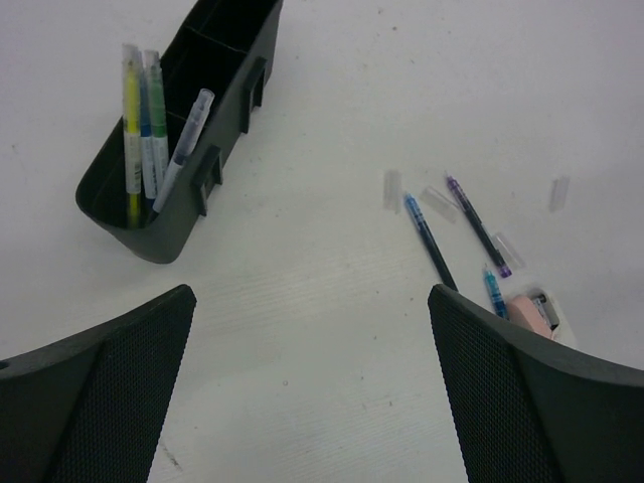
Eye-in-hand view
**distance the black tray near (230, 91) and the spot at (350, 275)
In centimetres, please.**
18.2 centimetres

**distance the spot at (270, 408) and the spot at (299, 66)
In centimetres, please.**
33.0 centimetres

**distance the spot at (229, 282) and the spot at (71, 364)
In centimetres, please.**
25.5 centimetres

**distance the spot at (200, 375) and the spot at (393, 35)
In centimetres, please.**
41.0 centimetres

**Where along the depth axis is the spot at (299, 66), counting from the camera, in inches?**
Maybe 16.0 inches.

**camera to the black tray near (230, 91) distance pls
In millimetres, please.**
About 273 millimetres from the camera.

